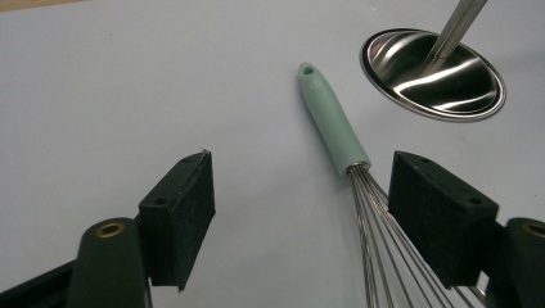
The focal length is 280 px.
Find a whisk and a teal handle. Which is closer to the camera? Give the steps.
Whisk: pixel (401, 281), depth: about 16.2 cm
Teal handle: pixel (347, 150), depth: about 18.5 cm
Depths: 16.2 < 18.5
Closer to the camera: whisk
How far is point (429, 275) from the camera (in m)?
0.164
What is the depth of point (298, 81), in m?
0.248
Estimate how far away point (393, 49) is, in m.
0.292
